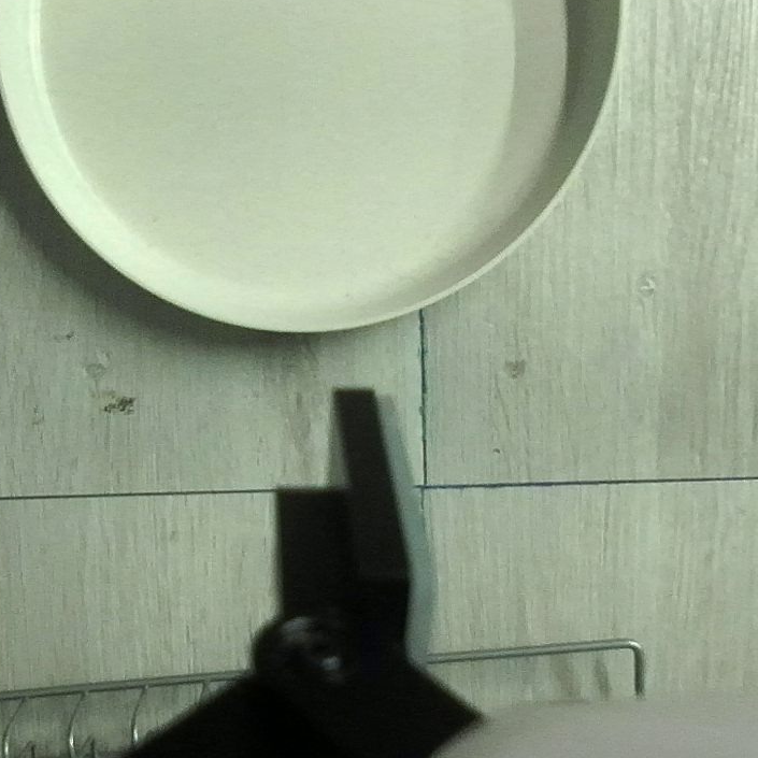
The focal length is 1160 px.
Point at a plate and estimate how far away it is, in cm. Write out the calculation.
Position in the image: (305, 40)
Edge pixels: (2, 97), (602, 97)
Span in pixels = 602 - 2 = 600 px
Physical span: about 24.1 cm
Distance = focal length * physical span / span in pixels = 1160 * 24.1 / 600 = 46.6 cm
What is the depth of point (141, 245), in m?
0.485
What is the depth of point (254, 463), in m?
0.502
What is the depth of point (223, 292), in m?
0.484
